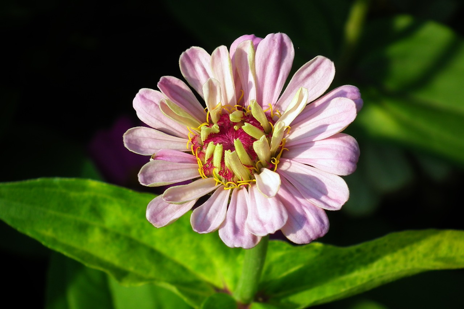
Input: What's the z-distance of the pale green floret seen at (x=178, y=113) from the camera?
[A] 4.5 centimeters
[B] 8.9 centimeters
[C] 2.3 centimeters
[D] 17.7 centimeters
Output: D
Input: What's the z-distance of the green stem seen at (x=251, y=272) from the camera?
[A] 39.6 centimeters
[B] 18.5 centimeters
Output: B
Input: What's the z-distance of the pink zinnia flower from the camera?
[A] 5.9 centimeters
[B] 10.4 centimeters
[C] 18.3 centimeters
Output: C
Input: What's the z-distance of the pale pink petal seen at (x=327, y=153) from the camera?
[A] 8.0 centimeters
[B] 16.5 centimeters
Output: B
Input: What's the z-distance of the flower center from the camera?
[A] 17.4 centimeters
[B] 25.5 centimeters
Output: A
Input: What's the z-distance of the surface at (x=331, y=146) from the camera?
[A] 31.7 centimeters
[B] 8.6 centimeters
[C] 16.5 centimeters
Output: C
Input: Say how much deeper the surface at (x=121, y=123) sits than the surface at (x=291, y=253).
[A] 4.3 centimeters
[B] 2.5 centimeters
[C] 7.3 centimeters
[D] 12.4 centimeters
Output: C
